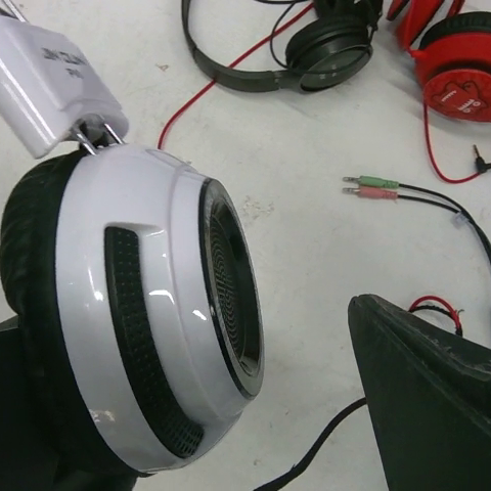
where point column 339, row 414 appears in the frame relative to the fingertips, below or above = below
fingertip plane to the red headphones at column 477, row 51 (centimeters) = 24
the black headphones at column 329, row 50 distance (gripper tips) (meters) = 0.27
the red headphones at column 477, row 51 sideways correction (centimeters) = right by 19
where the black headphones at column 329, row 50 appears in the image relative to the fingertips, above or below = above
